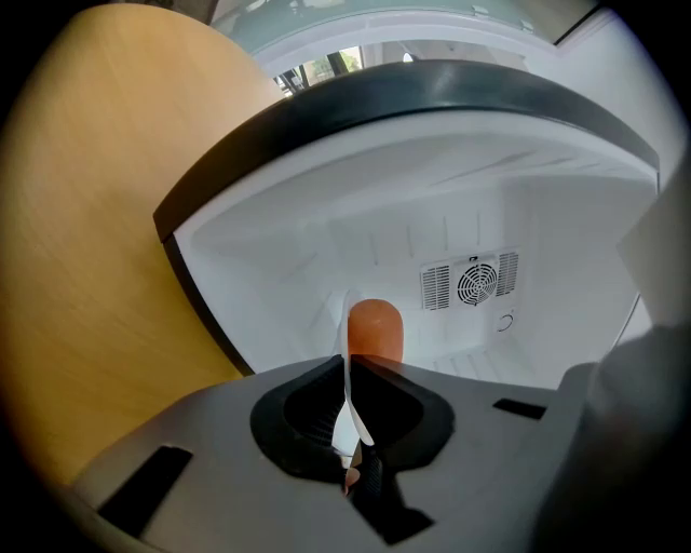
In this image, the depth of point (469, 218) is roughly 21.7cm.
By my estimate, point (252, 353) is 10.2cm from the camera.
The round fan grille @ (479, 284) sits 25.4cm from the camera.
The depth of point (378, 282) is 28.9cm.
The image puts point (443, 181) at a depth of 19.9cm.
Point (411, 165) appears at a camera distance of 19.5cm.
